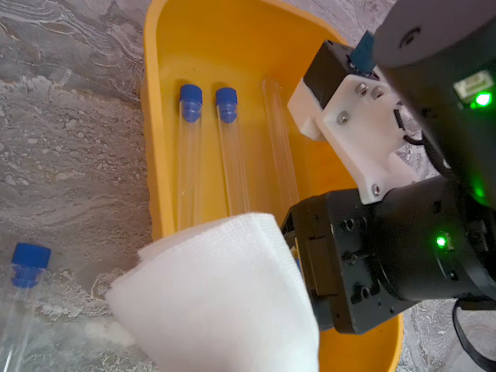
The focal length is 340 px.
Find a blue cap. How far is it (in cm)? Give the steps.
Location: (30, 256)
Opposite edges: (23, 287), (34, 244)
Size in the image = √((34 - 23)² + (287 - 244)²) = 44 px
Actual size ≈ 2.2 cm
Distance from the camera = focal length × actual size / size in the image = 340 × 2.2 / 44 = 17.0 cm
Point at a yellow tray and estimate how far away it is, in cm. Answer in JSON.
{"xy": [223, 35], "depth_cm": 23.9}
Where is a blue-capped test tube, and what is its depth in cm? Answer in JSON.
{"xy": [227, 103], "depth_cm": 25.0}
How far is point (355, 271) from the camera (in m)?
0.165
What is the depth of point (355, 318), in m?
0.161
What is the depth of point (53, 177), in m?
0.194
